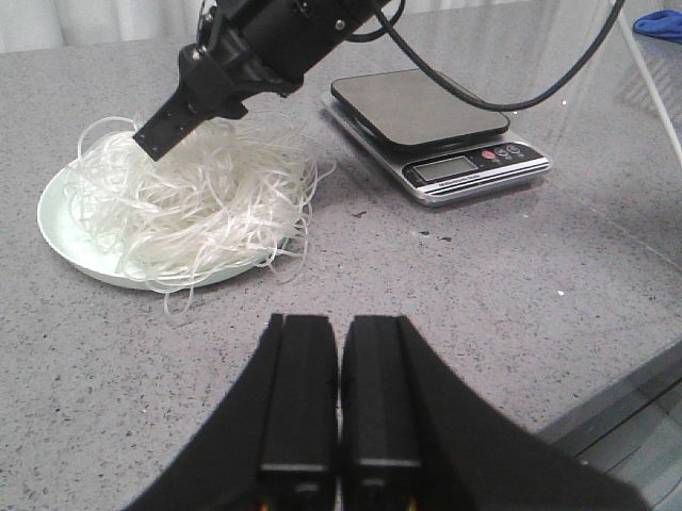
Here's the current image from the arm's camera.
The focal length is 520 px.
**Which has the larger distance to the camera, the surface at x=262, y=115 or the plate near x=53, y=208? Reply in plain English.**
That would be the surface at x=262, y=115.

**Taking depth into account, what's the distance between the surface at x=590, y=72 and the plate near x=53, y=208? (in inches) Reply in plain English.**
It comes to 25.5 in.

**Need depth of the surface at x=60, y=146 from the camera. (in inches) Reply in plain English.**
Looks like 18.4 in.

